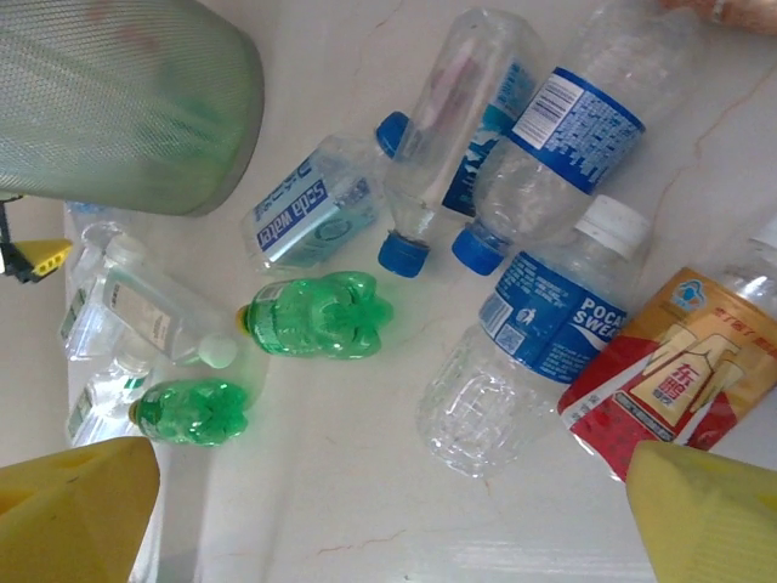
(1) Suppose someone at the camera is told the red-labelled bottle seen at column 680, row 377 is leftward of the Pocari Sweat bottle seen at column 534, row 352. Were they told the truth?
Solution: no
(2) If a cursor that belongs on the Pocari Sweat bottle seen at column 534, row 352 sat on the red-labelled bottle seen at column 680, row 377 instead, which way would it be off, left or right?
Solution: right
